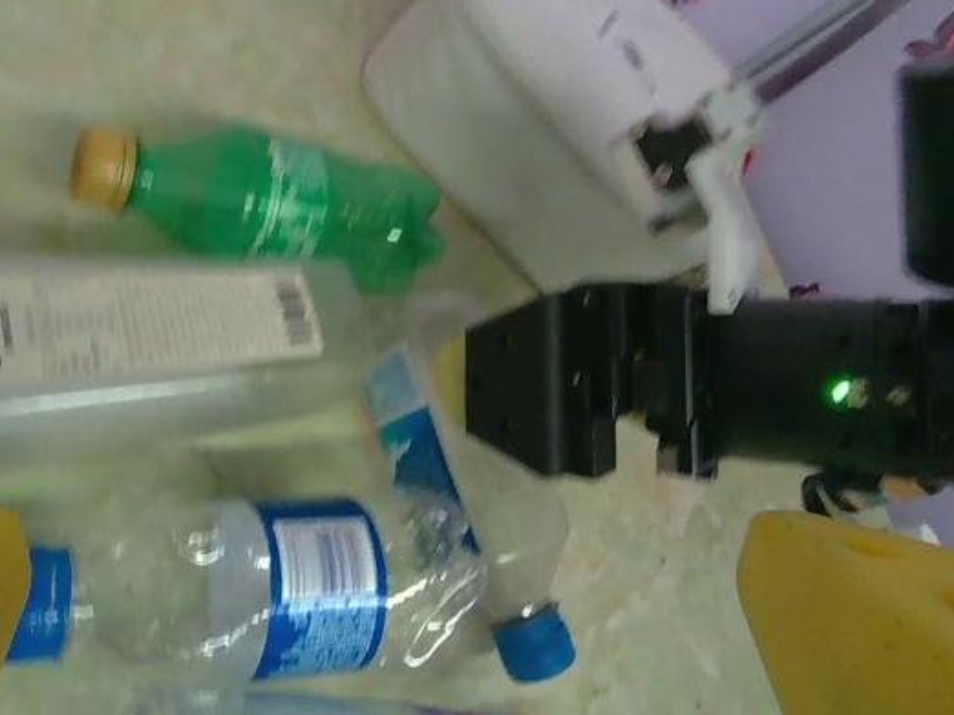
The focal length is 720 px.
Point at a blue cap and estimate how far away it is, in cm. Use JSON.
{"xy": [538, 651], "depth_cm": 28.2}
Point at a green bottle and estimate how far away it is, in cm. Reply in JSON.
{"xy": [236, 191], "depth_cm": 27.3}
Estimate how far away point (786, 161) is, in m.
0.771
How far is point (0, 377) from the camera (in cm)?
19.1
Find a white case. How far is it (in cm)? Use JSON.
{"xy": [541, 50], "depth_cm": 39.0}
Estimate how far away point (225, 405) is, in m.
0.244
